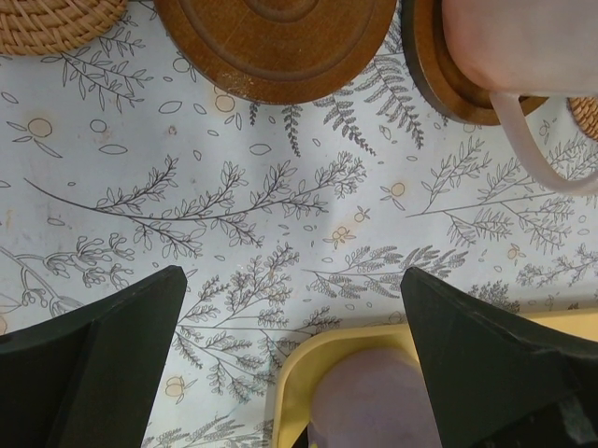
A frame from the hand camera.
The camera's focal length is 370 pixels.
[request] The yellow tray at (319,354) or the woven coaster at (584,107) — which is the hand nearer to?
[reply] The yellow tray
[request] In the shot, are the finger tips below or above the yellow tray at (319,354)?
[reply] Above
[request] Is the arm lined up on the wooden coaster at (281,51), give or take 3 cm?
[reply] No
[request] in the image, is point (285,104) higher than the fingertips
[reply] Yes
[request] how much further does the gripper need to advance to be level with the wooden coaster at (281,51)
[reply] 8.2 cm
